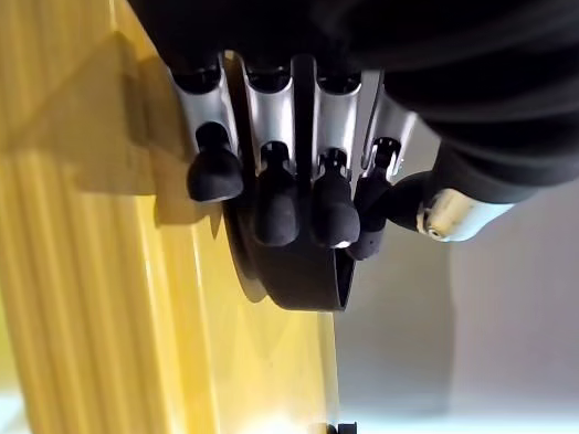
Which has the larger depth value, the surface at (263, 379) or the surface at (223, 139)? the surface at (263, 379)
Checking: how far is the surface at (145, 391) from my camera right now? 0.102 meters
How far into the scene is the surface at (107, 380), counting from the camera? 0.103 meters
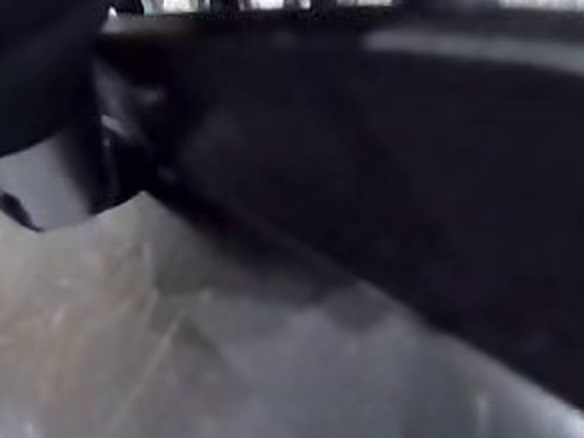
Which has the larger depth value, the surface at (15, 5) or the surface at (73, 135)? the surface at (73, 135)
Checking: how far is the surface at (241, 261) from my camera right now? 0.106 meters
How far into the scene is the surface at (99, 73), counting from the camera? 0.093 meters
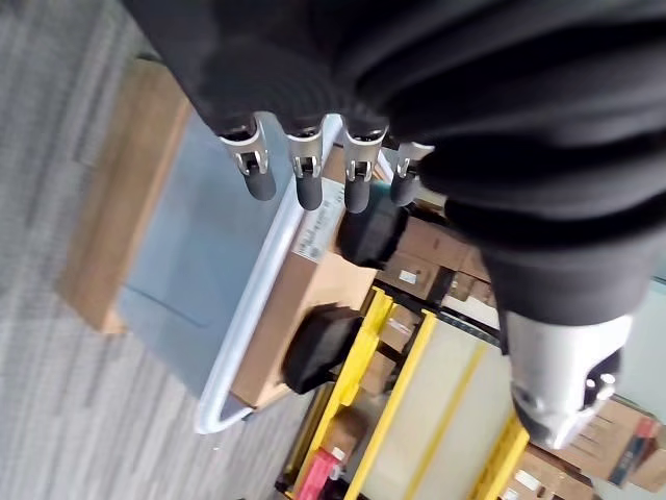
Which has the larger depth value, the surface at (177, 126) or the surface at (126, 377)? the surface at (126, 377)
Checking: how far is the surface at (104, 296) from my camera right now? 0.722 meters
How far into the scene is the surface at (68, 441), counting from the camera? 0.928 meters
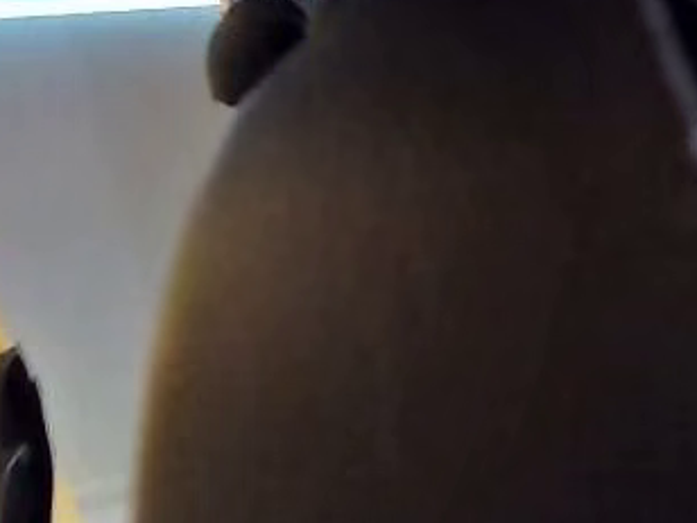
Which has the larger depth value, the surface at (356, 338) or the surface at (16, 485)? the surface at (16, 485)
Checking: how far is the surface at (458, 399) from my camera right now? 0.056 meters
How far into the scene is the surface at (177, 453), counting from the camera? 0.071 meters
